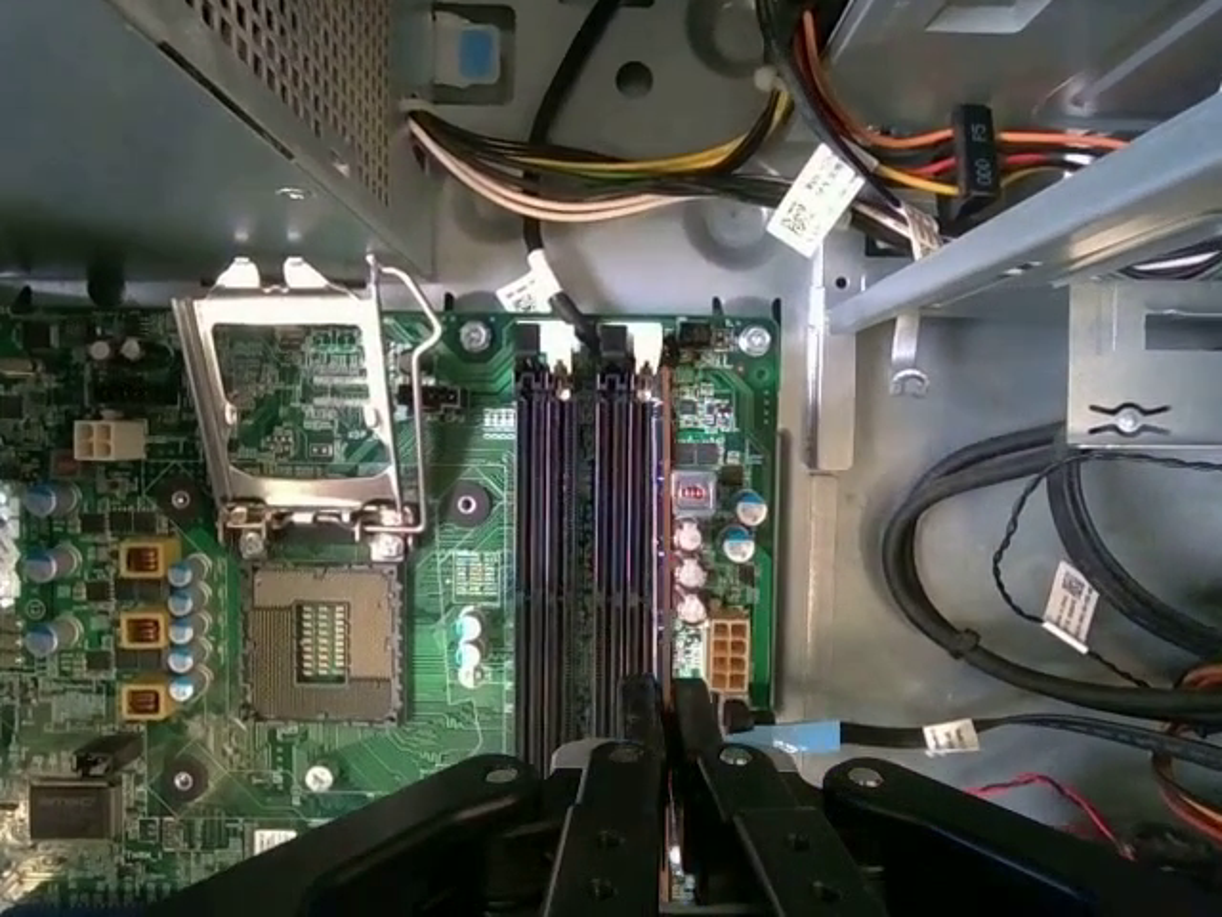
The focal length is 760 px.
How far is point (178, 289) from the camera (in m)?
0.200
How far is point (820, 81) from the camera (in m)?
0.153
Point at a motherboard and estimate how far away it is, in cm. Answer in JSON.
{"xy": [235, 667], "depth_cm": 19.6}
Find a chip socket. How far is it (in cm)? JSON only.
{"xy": [319, 621], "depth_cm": 19.6}
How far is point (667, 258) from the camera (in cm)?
20.3
